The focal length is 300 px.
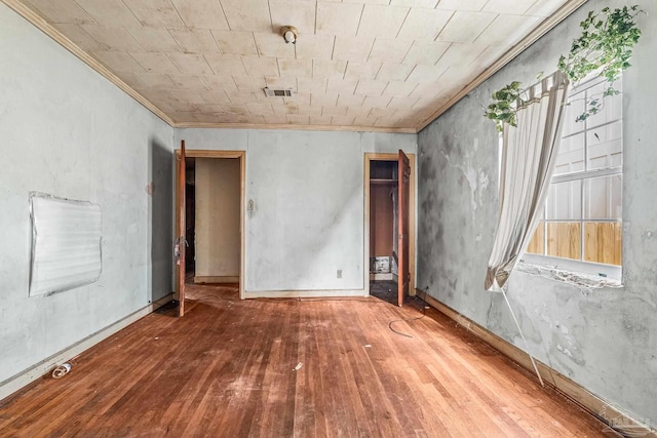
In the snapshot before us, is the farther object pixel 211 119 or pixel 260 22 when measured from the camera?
pixel 211 119

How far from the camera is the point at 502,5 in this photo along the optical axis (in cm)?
201

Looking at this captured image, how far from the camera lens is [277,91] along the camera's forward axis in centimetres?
339

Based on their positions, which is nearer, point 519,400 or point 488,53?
point 519,400

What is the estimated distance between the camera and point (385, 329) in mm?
3289

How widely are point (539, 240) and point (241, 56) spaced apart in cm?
302

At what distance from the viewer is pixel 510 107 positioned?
2457mm

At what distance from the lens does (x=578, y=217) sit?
2.12 meters

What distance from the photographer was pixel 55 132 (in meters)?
2.38

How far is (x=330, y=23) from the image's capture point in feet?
7.22

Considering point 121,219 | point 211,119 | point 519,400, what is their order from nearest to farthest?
point 519,400, point 121,219, point 211,119

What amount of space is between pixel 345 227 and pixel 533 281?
2.74 meters

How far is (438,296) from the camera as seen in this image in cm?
399

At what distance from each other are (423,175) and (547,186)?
2548 mm

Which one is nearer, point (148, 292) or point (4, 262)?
point (4, 262)

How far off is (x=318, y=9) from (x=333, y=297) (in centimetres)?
370

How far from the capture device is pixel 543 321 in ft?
7.29

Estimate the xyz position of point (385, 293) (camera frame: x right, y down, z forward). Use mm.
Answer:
(934, 1229, 4879)

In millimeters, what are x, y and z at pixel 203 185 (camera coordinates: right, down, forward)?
(-2403, -653, 5734)

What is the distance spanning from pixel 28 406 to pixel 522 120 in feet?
13.1

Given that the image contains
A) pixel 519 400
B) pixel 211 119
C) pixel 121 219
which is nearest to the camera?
pixel 519 400

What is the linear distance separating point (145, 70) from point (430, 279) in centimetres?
422

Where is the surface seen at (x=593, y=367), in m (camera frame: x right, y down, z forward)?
(1.64, 0.92, 1.84)
